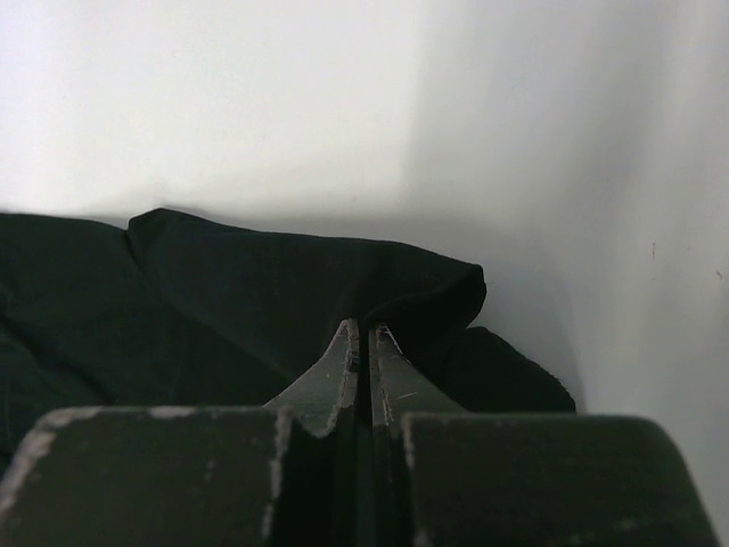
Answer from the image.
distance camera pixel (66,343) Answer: 13.3in.
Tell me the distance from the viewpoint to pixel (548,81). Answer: 6.3in.
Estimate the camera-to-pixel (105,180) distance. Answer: 12.2in.
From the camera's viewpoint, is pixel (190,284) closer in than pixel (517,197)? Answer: Nope.
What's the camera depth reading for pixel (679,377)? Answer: 5.8in.
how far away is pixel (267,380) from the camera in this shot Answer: 9.5in.
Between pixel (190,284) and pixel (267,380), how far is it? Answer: 2.7in.
